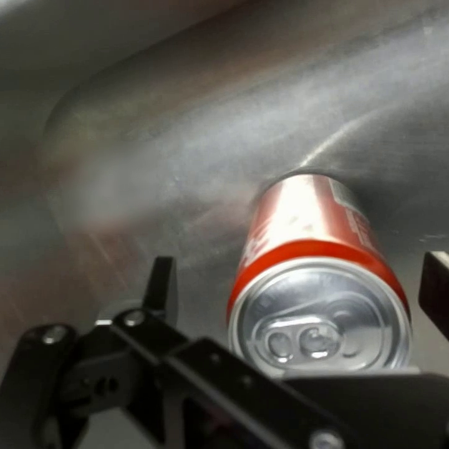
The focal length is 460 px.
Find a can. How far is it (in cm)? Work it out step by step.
Pixel: (318, 304)
Edges: (236, 279), (389, 268)
Span in pixels = √((389 - 236)² + (279 - 268)²) = 153 px
Real span ≈ 4.6 cm
Distance = focal length × real span / span in pixels = 460 × 4.6 / 153 = 13.8 cm
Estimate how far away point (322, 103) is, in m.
0.21
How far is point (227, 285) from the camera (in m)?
0.25
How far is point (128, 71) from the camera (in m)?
0.22
